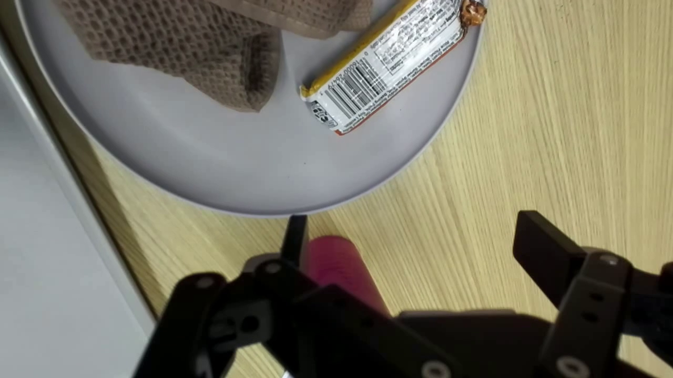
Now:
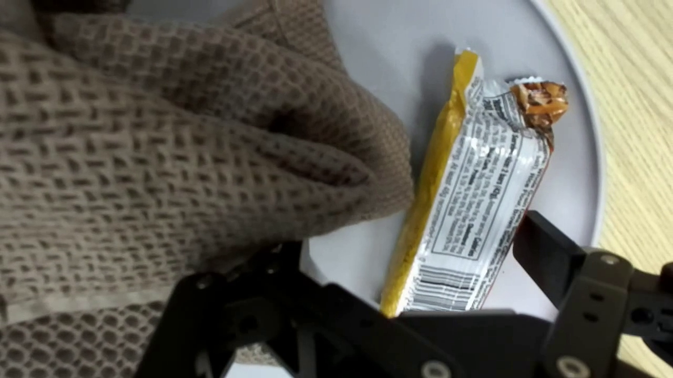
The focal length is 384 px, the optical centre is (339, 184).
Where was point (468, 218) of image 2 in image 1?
[404, 44]
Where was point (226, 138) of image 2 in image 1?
out of view
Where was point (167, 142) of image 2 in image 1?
out of view
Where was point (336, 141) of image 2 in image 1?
out of view
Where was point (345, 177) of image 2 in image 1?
out of view
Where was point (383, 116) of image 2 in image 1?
out of view
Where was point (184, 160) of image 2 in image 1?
out of view
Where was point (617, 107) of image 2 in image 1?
[500, 26]
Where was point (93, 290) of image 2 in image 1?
out of view
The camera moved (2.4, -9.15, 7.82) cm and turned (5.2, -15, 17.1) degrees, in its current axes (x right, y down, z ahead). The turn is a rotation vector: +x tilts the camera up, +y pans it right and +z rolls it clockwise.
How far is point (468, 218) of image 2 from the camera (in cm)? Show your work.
In image 1: (404, 44)
Lens distortion: small
With the camera's turn undone = (404, 44) rotated by (-5.2, 15, -17.1) degrees = (467, 46)
Disparity in y = 46 − 218 = -172 px
Pixels from centre = 46 − 184 = -138 px
Depth = (focal length × move down − pixels from centre × move ahead) ÷ disparity = (384 × (-9.15) − (-138) × 7.82) ÷ (-172) = (-3513.6 − (-1079.16)) ÷ (-172) = -2434.44 ÷ (-172) = 14.2 cm
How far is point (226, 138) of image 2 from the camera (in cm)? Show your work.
In image 1: out of view, so can't triangulate
Depth by eye ≈ 10.8 cm
